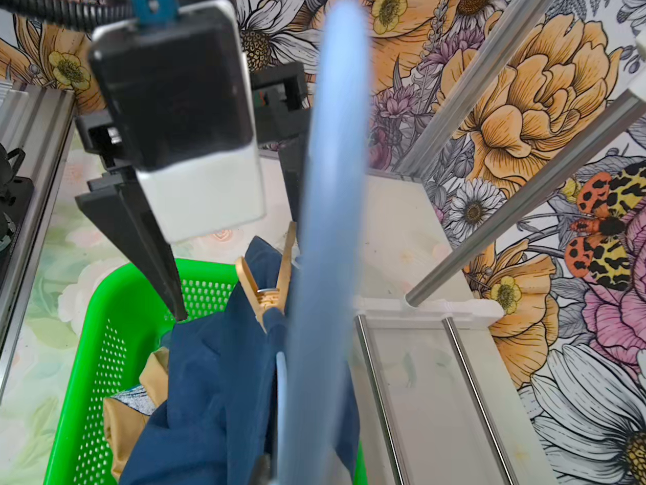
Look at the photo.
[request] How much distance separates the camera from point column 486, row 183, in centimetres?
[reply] Depth: 70.5 centimetres.
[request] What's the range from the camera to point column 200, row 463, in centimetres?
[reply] Looks like 22.9 centimetres.
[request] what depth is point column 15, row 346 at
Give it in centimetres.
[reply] Estimated at 33.5 centimetres.
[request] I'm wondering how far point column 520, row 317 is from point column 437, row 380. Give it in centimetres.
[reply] Straight line: 19.3 centimetres.
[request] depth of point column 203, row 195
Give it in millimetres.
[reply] Somewhere near 102 millimetres.
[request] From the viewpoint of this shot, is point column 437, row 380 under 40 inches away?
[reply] yes
